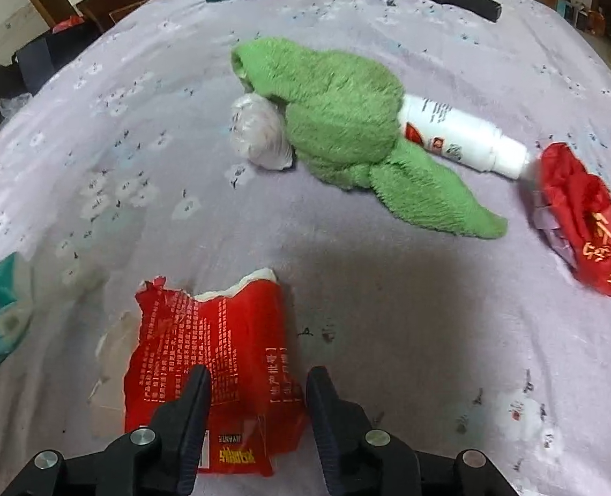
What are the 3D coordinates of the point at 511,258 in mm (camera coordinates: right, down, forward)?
(105, 2, 143)

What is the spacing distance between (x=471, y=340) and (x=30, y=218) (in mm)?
343

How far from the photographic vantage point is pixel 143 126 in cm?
24.8

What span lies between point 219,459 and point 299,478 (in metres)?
0.033

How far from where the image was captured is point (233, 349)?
0.123 meters

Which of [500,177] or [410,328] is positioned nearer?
[410,328]

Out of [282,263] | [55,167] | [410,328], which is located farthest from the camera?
[55,167]

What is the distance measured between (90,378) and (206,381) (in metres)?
0.095

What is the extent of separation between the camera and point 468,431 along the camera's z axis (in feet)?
0.353

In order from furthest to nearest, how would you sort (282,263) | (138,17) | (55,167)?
(138,17) → (55,167) → (282,263)

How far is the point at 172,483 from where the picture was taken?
5.6 centimetres

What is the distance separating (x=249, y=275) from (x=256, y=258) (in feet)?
0.041

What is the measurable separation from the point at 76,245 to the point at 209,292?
122 mm

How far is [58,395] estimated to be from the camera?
13.5 cm

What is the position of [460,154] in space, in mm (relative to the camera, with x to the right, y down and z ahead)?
(87, -54, 165)

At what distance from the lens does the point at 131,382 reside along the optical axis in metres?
0.112

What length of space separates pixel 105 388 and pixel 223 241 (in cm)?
10.1

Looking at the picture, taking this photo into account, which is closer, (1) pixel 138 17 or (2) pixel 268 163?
(2) pixel 268 163

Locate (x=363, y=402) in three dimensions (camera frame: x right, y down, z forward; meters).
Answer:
(0.025, 0.061, 0.121)

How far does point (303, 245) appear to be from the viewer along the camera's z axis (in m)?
0.163

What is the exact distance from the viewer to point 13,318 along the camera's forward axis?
3.88 inches

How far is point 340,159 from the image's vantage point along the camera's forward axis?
14.6cm

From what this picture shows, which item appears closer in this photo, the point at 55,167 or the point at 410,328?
the point at 410,328
